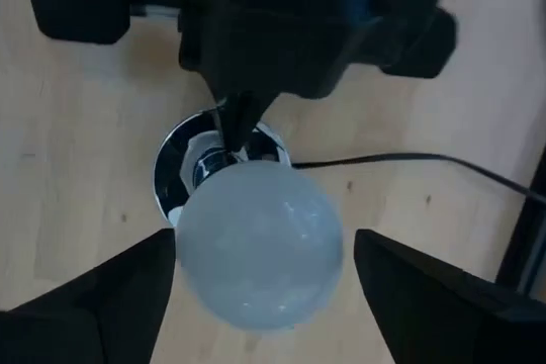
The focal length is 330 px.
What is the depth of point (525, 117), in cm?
26.3
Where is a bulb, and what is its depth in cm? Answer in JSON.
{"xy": [260, 226], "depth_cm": 10.1}
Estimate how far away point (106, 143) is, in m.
0.23
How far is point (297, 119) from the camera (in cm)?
24.2
